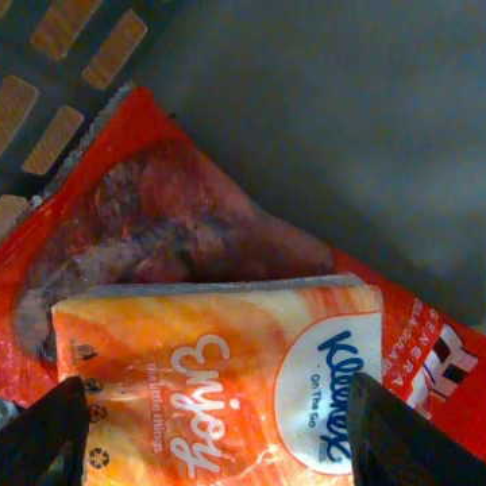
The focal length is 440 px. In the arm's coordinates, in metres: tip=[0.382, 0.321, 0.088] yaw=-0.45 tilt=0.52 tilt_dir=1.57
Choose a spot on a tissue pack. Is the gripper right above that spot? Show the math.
Tissue pack: at (219, 385)
Spot straight below the gripper: (216, 398)
Offset right in the image ~ 0.000 m
Offset up in the image ~ 0.004 m
Image right, in the arm's axes = (cos(yaw), sin(yaw)) = (cos(-0.45), sin(-0.45)) = (0.900, -0.435)
Image up, in the arm's axes = (-sin(yaw), cos(yaw)) = (0.435, 0.900)
Move = offset right * image right + offset up * image up = 0.000 * (0.900, -0.435) + 0.004 * (0.435, 0.900) = (0.002, 0.004) m
Goal = tip + move = (0.382, 0.321) + (0.002, 0.004) = (0.384, 0.325) m
Length of the move = sqrt(0.002**2 + 0.004**2) = 0.004 m
Lined up (within 0.02 m)? 0.004 < 0.02, so yes
